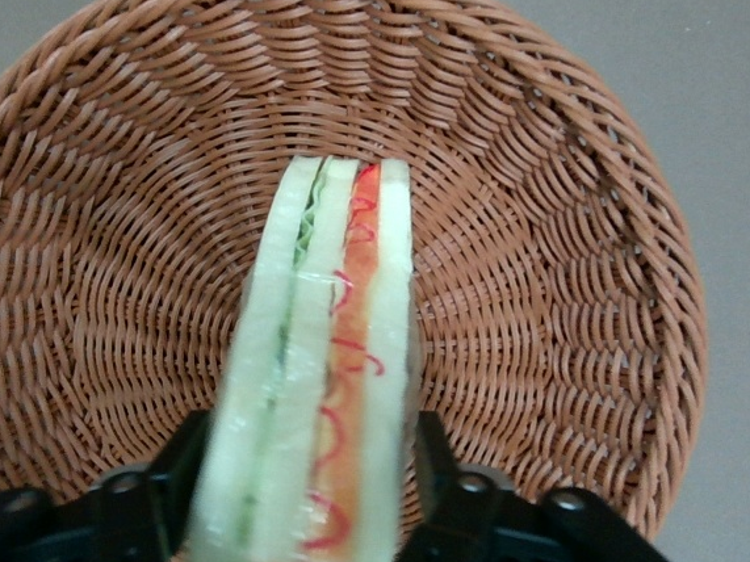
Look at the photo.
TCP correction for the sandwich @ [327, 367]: right 0.4 cm / up 2.9 cm
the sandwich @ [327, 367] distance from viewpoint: 14.0 cm
